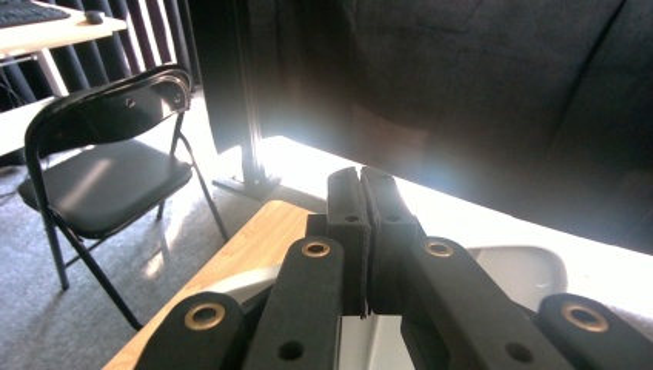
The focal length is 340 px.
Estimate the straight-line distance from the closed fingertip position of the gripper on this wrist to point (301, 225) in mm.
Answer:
527

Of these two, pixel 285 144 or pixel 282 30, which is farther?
pixel 285 144

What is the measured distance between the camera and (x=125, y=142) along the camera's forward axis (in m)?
1.138

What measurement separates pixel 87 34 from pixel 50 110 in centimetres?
71.9

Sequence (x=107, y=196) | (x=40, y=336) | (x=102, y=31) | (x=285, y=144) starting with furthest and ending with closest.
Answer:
(x=285, y=144)
(x=102, y=31)
(x=40, y=336)
(x=107, y=196)

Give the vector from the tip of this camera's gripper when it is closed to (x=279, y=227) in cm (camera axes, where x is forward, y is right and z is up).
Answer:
(51.6, -9.8, -7.1)

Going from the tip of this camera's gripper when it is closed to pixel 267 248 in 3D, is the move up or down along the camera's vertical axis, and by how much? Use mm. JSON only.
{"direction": "down", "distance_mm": 104}

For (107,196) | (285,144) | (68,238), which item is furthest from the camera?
(285,144)

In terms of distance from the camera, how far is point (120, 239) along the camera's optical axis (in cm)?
138.1

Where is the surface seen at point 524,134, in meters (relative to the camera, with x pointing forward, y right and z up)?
(1.139, 0.678, 0.173)

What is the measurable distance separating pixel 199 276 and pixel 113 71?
5.935 ft

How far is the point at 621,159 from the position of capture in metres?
1.053

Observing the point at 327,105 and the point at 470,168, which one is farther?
the point at 327,105

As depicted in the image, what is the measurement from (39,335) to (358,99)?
137.1 cm

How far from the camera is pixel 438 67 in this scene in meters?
1.164

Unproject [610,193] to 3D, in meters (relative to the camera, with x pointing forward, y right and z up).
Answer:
(1.124, 0.964, -0.027)

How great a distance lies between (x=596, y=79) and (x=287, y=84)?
1116 mm

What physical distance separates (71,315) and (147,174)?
57.3cm

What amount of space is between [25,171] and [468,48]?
213.9 cm

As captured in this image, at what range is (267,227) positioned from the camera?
24.72 inches

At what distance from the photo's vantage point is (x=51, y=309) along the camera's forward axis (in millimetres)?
1125

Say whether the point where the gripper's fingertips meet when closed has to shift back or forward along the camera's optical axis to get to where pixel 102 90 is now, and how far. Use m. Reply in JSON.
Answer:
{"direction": "forward", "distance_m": 0.574}

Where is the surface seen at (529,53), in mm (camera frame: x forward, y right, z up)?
(1018, 621, 406)

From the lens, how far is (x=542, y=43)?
989mm

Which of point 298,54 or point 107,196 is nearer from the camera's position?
point 107,196

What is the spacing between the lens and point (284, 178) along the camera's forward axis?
1798mm

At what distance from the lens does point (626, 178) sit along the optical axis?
3.538 feet
